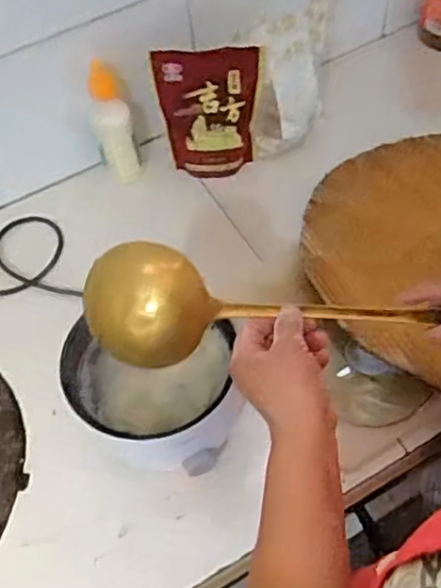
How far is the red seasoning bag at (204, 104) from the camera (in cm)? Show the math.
Endpoints: (207, 49), (207, 178)
Actual span ≈ 16.3 cm
Apparent span = 178 − 49 = 129 px
Focal length ≈ 660 px
Depth = focal length × actual span / apparent span = 660 × 16.3 / 129 = 83.4 cm
